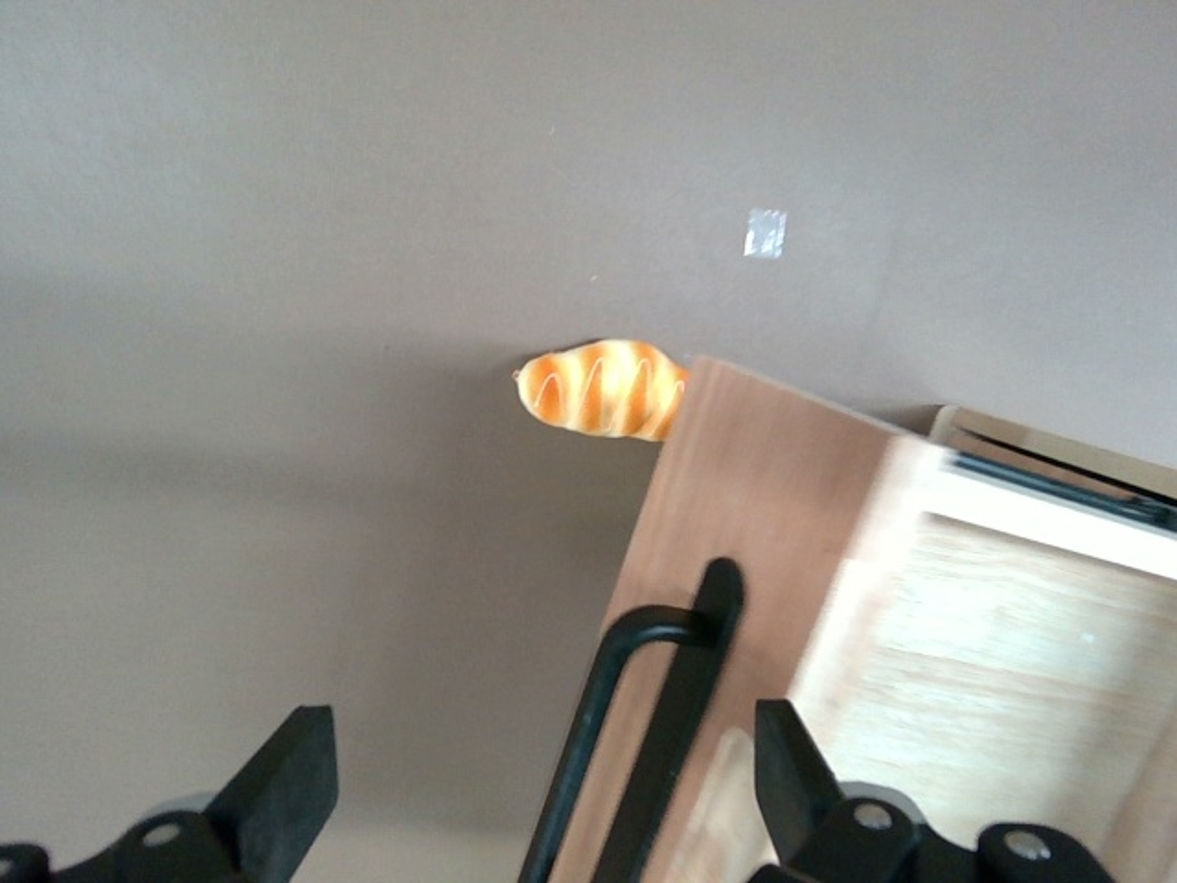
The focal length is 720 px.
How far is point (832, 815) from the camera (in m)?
0.105
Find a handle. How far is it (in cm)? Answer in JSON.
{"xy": [666, 751], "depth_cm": 22.4}
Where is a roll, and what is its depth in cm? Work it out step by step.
Location: (598, 390)
Edges: (596, 437), (603, 341)
Size in pixels = sqrt((603 - 596)**2 + (437 - 341)**2) = 96 px
Actual size ~ 5.9 cm
Distance from the camera = focal length * actual size / size in pixels = 720 * 5.9 / 96 = 44.2 cm
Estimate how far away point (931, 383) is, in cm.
52.5
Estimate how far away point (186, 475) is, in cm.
43.2
